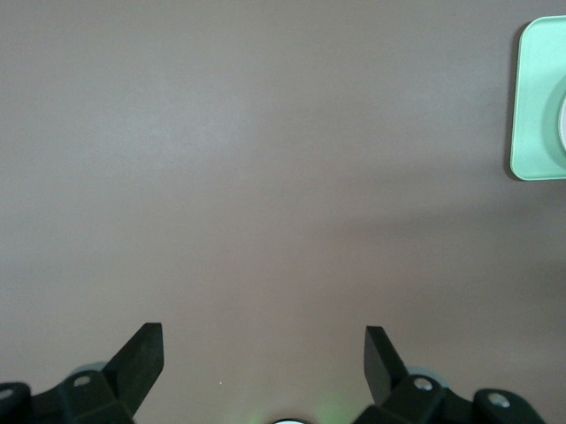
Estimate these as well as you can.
[request] Any idea how far the spot at pixel (114, 227) is from the spot at pixel (225, 374)? (in inches) Round it. Tell me briefly.
[reply] About 14 inches.
[request] What distance separates the spot at pixel (393, 26) from the camera? (in inches) Round it. Tell me briefly.
[reply] About 22 inches from the camera.
[request] Give an estimate of the distance between the spot at pixel (134, 220) and the spot at pixel (310, 213). (in inches) Round it. Tell me briefly.
[reply] approx 13 inches
[request] Give me the depth of the spot at pixel (114, 227). (in inches) Round it. Tell me briefly.
[reply] About 25 inches.
[request] Tell me how far into the scene the spot at pixel (328, 291) sits, measured from the camera. (in inches) Round it. Tell me briefly.
[reply] 25 inches.
